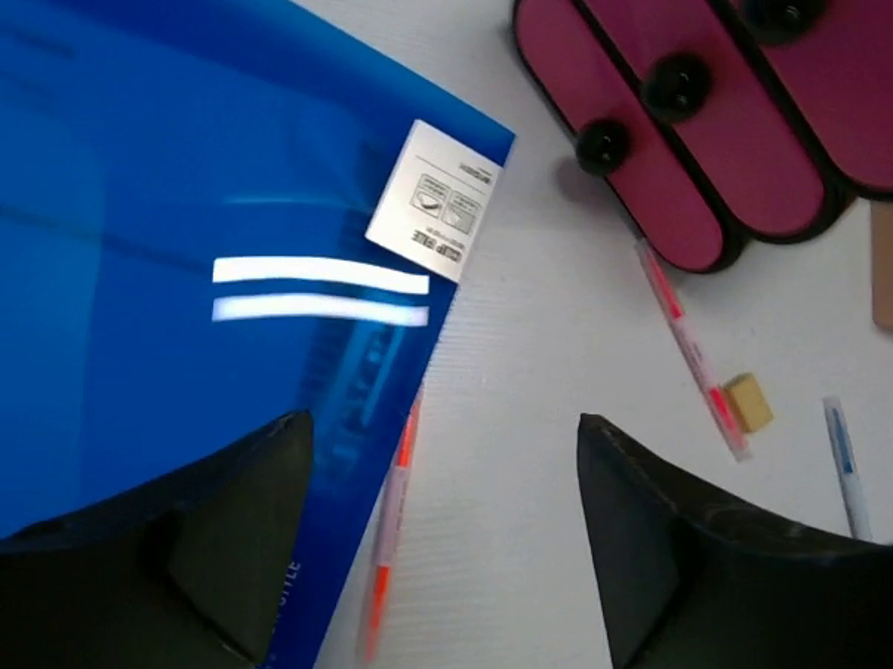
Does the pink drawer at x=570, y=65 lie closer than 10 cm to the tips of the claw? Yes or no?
no

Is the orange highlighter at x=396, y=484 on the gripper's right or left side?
left

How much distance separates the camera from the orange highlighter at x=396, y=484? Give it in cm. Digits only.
29.4

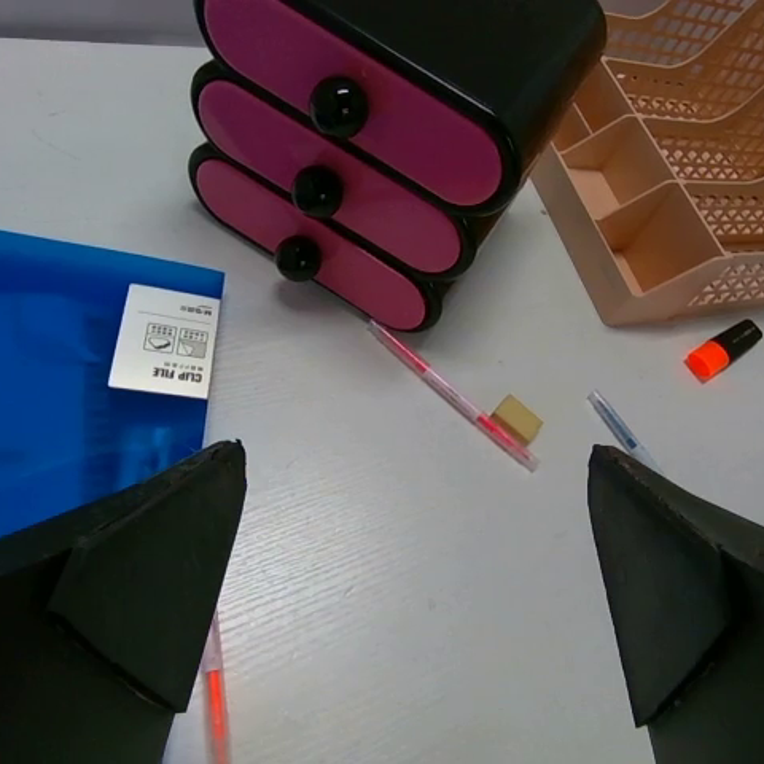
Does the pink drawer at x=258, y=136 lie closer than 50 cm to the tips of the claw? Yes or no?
yes

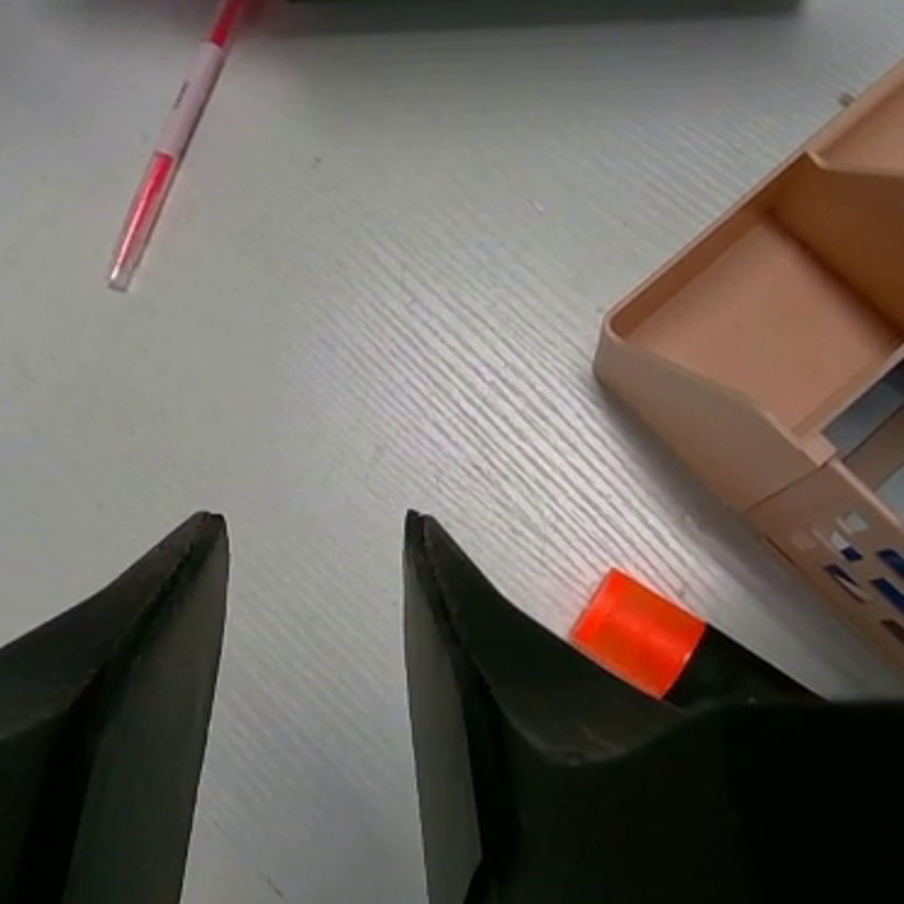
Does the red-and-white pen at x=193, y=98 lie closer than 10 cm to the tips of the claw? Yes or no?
no

